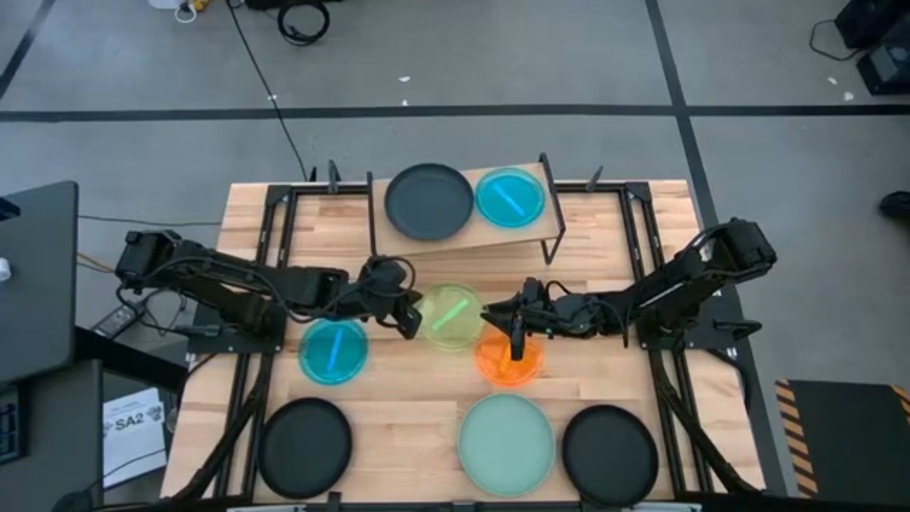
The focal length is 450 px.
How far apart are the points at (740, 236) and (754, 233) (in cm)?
2.0
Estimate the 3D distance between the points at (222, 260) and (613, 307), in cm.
66.1
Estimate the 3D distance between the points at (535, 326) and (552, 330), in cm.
3.3
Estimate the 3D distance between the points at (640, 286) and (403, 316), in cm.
41.7
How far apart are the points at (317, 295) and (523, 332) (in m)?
0.370
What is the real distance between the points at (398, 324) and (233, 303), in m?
0.330
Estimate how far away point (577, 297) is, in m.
0.783
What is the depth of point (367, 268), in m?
0.892
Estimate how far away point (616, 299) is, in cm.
81.9
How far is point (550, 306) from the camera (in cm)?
86.9
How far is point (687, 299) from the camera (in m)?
0.853
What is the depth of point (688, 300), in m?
0.850
